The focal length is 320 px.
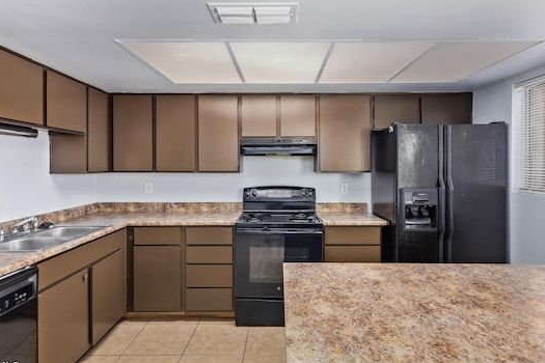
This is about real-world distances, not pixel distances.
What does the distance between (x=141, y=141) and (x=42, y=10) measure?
185 centimetres

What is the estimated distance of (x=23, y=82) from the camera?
218 cm

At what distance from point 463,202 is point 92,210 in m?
3.67

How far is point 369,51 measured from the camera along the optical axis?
208cm

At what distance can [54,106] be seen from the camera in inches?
98.3

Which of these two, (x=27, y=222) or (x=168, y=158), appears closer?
(x=27, y=222)

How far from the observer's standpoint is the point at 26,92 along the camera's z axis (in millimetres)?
2204

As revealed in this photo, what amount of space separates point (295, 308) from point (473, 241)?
2279 millimetres

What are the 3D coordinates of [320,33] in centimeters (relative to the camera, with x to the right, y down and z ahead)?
(27, -84, 179)

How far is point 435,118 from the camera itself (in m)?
3.26

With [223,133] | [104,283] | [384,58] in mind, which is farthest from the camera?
[223,133]

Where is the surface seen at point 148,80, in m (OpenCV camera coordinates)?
(-1.09, -0.90, 2.84)

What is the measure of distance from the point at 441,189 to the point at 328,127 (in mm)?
1205

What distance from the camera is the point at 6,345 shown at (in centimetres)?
171

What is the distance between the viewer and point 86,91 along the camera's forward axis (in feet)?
9.66

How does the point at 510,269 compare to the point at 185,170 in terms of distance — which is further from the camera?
the point at 185,170

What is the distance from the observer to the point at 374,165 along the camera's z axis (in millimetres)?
3284

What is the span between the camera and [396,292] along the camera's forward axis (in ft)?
4.33

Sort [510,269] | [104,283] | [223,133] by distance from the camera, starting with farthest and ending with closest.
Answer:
[223,133], [104,283], [510,269]

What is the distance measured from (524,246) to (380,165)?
1321 mm

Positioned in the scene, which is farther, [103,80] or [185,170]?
[185,170]

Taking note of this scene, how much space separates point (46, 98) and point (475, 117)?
3835 millimetres

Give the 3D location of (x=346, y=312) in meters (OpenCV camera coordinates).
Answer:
(0.26, 0.46, 1.16)
